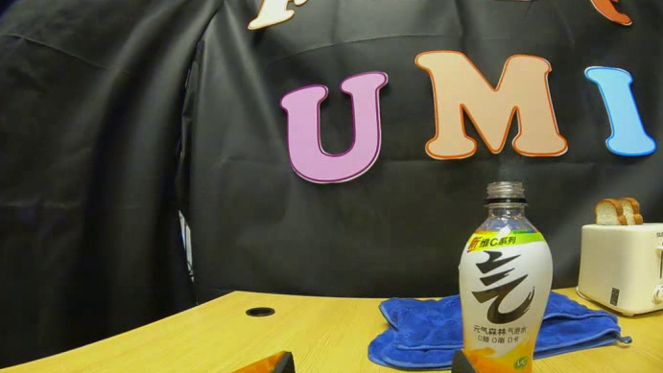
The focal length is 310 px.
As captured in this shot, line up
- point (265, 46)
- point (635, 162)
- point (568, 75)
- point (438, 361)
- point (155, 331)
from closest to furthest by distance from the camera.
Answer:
point (438, 361) < point (155, 331) < point (635, 162) < point (568, 75) < point (265, 46)

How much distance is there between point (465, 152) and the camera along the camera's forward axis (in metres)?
0.672

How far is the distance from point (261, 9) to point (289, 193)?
84.2 cm

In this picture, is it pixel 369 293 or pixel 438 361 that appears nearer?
pixel 438 361

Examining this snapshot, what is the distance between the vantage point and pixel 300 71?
0.870 meters

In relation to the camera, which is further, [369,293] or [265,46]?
[265,46]

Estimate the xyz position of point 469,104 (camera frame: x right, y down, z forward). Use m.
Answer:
(0.330, -0.239, 0.682)

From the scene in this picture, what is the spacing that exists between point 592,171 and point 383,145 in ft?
1.844

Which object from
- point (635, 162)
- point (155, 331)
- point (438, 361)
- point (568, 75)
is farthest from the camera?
point (568, 75)

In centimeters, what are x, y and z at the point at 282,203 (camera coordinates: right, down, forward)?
(-13.2, 5.0, 81.9)

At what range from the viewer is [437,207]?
0.686m

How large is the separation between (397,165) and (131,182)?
679 millimetres

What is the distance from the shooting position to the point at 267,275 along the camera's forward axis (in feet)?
2.564

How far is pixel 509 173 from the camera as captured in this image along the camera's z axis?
646 millimetres

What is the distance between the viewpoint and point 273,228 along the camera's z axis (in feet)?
2.650

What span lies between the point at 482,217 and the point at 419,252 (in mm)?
178

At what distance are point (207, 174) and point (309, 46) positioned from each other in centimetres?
52.3

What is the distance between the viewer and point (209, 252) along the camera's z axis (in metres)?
0.763

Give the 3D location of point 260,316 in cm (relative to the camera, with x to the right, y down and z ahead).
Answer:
(-13.3, 25.5, 48.8)

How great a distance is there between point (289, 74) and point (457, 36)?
50.1cm

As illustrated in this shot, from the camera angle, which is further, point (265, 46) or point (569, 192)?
point (265, 46)

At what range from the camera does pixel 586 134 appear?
597 mm

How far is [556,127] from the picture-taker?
0.625m
